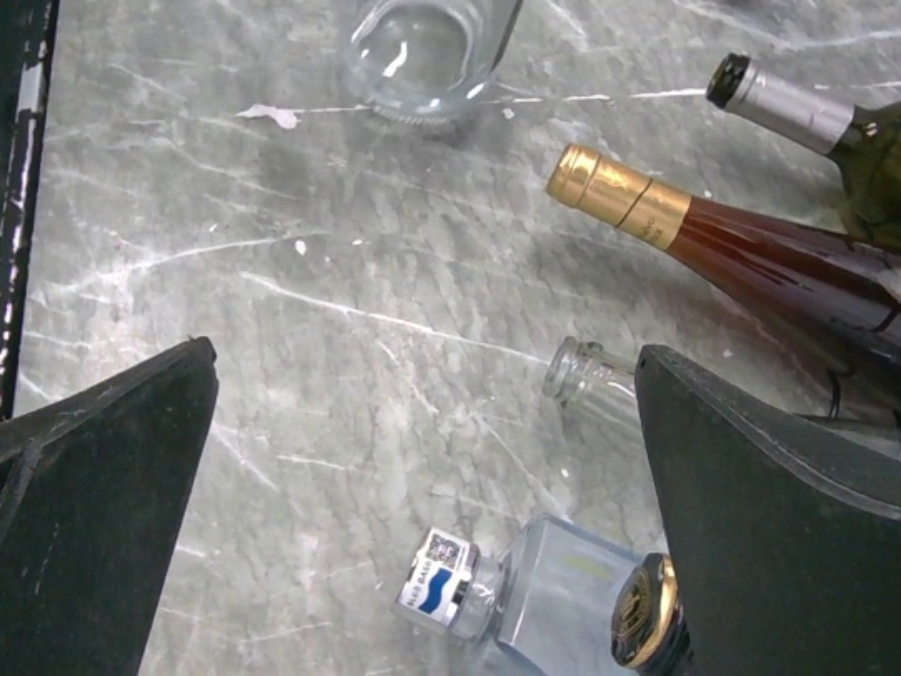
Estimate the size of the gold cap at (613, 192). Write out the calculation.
Actual size ~ 6.2 cm
Opposite edges: (556, 166), (680, 224)
Size in pixels = sqrt((680 - 556)**2 + (224 - 166)**2) = 137 px
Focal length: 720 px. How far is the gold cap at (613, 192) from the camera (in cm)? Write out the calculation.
Depth = focal length * actual size / size in pixels = 720 * 6.2 / 137 = 32.6 cm
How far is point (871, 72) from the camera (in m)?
0.456
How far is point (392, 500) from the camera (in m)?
0.328
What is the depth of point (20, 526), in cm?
8.5
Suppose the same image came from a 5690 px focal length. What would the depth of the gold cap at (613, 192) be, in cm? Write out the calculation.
Depth = focal length * actual size / size in pixels = 5690 * 6.2 / 137 = 257.5 cm
